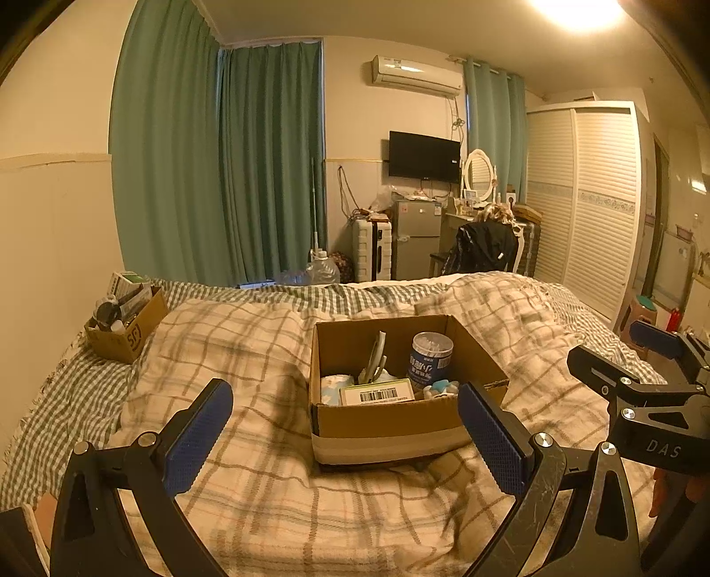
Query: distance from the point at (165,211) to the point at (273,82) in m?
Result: 1.7
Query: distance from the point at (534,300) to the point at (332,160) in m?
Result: 2.2
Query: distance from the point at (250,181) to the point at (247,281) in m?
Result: 0.9
